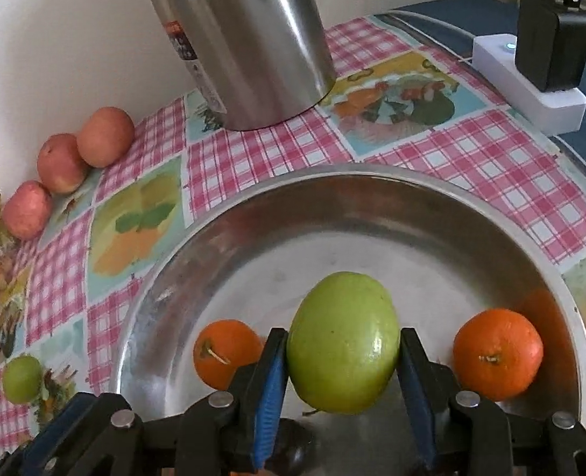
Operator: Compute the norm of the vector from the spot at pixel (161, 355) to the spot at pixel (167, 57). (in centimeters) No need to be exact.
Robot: roughly 34 cm
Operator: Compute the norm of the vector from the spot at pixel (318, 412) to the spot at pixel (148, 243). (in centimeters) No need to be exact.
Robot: roughly 18 cm
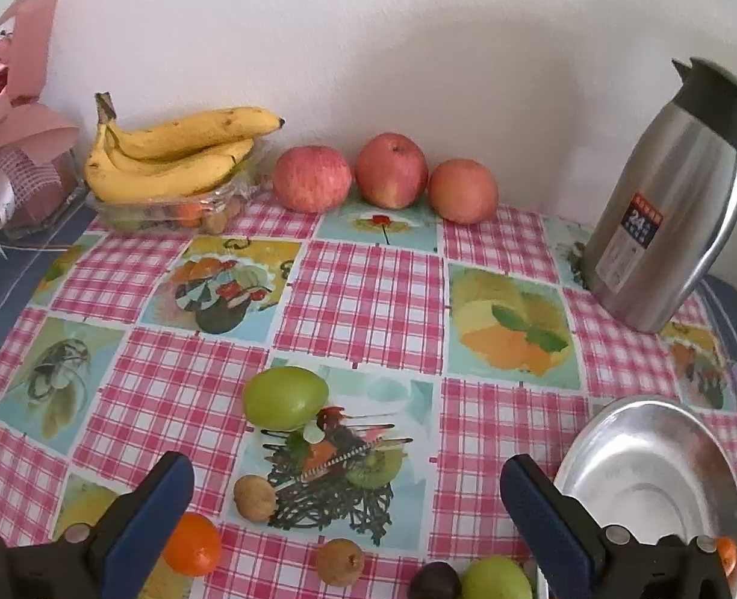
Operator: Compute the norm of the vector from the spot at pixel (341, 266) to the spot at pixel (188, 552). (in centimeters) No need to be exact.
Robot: roughly 24 cm
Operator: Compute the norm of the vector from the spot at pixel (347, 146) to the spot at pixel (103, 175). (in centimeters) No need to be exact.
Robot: roughly 27 cm
